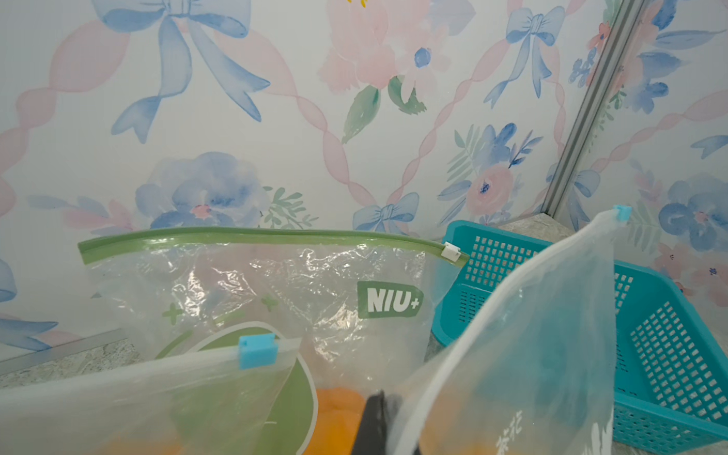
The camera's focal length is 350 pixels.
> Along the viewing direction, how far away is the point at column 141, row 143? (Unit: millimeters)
about 403 mm
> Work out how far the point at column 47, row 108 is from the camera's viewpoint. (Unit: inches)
about 13.8 in
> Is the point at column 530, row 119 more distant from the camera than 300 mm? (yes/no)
yes
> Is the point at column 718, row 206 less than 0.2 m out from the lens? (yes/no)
no
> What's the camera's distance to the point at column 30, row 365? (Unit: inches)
about 17.3 in
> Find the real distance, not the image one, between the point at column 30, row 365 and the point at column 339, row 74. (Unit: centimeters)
about 50.0 cm
